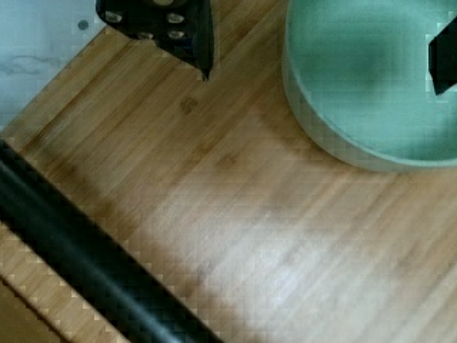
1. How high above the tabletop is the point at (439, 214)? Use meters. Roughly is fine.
around 0.00 meters
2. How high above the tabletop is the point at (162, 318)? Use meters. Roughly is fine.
around 0.07 meters
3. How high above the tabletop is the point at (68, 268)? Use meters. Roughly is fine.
around 0.07 meters
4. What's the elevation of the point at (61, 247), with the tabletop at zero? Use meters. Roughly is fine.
around 0.07 meters
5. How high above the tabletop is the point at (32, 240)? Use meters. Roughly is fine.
around 0.07 meters
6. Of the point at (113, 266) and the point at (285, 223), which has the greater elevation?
the point at (113, 266)
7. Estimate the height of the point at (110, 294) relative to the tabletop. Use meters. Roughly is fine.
around 0.07 meters
